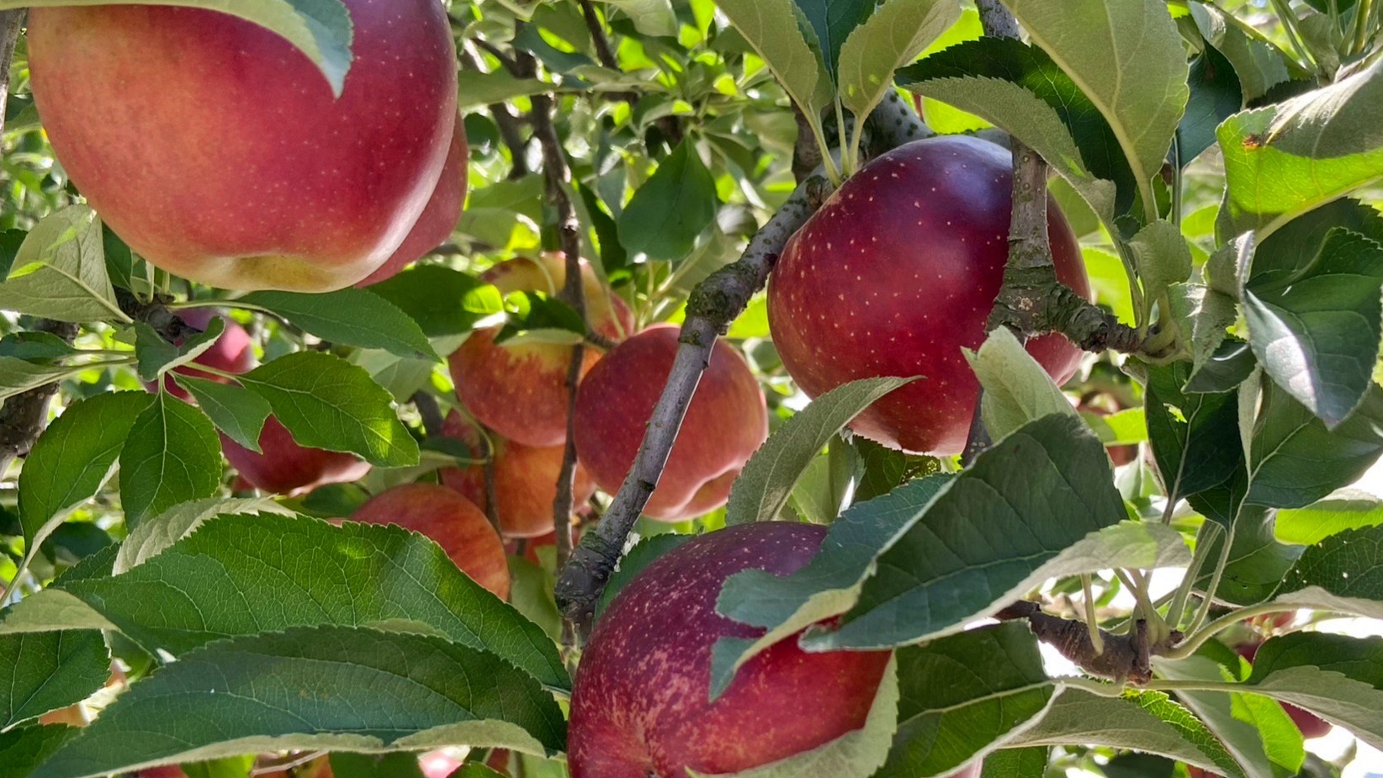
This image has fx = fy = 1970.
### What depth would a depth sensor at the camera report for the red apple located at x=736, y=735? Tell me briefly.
Estimated at 34.5 cm.

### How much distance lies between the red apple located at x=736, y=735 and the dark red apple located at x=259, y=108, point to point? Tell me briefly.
~15.1 cm

